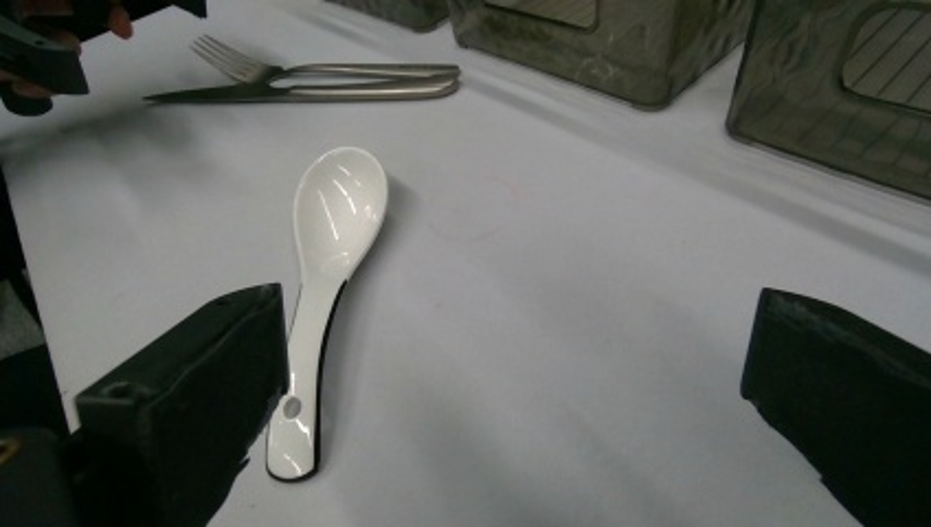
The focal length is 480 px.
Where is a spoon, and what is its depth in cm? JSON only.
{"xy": [341, 198], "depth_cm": 20.2}
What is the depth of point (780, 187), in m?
0.179
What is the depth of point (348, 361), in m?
0.168
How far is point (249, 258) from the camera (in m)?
0.214
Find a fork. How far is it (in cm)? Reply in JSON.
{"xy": [247, 71], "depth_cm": 33.8}
